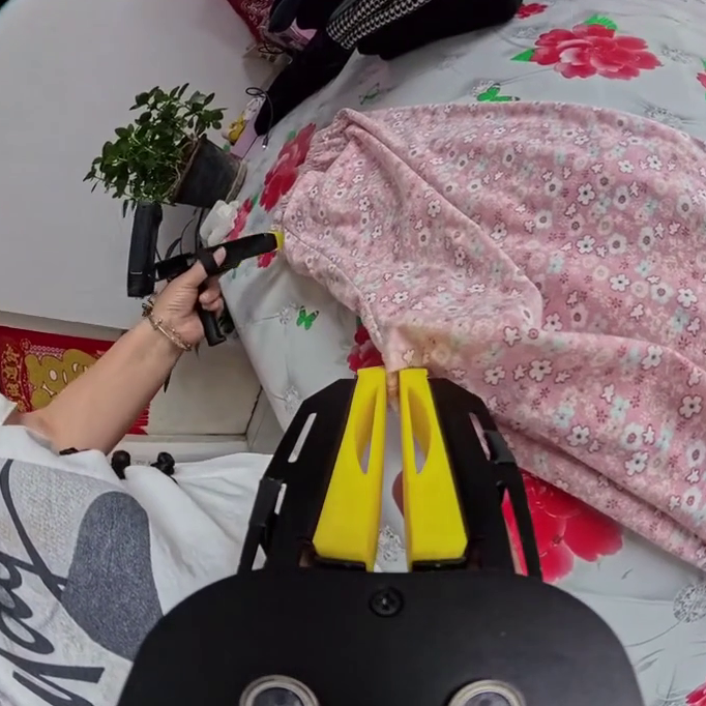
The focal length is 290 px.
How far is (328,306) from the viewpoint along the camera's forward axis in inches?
12.21

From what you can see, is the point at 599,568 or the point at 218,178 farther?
the point at 218,178

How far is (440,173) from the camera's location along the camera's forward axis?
0.203 meters

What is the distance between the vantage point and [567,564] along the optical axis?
0.110m

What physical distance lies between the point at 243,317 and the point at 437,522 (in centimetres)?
46.4

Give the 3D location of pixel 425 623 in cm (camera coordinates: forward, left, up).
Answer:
(3.6, -1.2, -4.7)

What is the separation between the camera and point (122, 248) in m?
0.940

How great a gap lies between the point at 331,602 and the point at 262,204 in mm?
633

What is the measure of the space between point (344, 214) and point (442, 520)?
0.273m

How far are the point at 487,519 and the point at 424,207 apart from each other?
0.211 m

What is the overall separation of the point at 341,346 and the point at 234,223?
0.554 meters

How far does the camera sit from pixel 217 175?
0.651 metres

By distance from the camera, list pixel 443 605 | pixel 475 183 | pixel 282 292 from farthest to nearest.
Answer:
pixel 282 292 → pixel 475 183 → pixel 443 605

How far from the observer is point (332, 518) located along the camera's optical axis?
6.4 centimetres

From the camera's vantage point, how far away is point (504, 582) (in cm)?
4.0

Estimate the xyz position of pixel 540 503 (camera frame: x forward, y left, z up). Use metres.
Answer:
(0.134, -0.110, -0.087)

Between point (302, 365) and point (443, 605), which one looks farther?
point (302, 365)

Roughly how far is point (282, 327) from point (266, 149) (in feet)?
1.870

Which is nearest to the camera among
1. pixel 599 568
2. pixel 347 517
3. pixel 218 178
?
pixel 347 517

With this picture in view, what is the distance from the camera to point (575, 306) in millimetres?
128

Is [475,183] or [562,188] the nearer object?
[562,188]

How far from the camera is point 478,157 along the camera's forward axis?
0.183m

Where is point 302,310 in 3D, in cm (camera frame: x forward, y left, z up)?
(34.3, 6.0, 5.1)
